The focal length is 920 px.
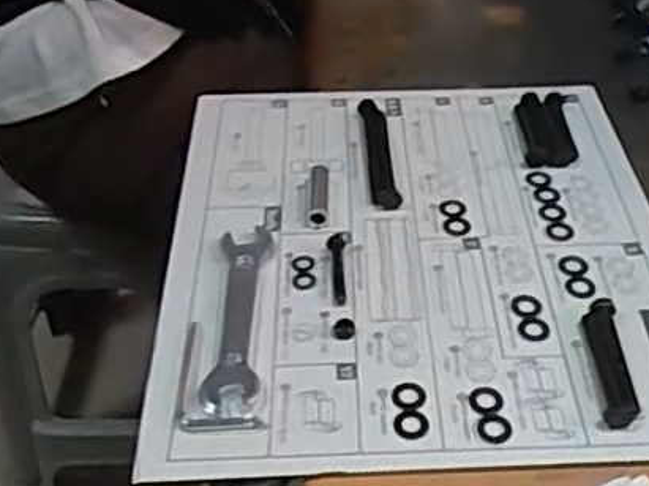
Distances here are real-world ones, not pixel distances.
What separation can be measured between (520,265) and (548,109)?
7.55 inches

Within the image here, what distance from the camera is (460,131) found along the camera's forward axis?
740 millimetres

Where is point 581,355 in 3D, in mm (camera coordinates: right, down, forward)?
(154, 68, 550)

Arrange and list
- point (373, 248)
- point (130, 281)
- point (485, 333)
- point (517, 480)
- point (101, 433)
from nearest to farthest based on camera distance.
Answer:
point (517, 480) < point (485, 333) < point (373, 248) < point (130, 281) < point (101, 433)

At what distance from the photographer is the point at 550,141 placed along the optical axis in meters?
0.71

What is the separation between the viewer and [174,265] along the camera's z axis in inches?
22.82

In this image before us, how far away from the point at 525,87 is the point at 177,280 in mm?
361

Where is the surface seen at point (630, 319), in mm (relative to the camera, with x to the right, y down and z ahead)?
(191, 48, 568)

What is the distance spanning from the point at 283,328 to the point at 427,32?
1.414 ft

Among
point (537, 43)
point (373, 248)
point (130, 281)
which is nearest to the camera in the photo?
point (373, 248)

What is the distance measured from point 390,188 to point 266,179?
99 mm

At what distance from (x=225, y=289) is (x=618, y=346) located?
25.1 centimetres

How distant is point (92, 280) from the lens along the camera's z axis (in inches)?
44.91

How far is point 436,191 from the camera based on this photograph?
0.67 metres

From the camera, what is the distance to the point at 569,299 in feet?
1.93

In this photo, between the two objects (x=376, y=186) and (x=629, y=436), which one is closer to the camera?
(x=629, y=436)

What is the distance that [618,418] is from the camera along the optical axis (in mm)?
510

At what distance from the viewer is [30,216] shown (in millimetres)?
1123

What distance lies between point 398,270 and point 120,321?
115.2cm

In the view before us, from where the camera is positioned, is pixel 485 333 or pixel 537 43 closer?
pixel 485 333

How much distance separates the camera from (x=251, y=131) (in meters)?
0.75

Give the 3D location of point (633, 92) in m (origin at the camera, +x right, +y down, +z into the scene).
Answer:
(0.275, -0.134, 0.802)

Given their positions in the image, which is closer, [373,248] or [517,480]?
[517,480]
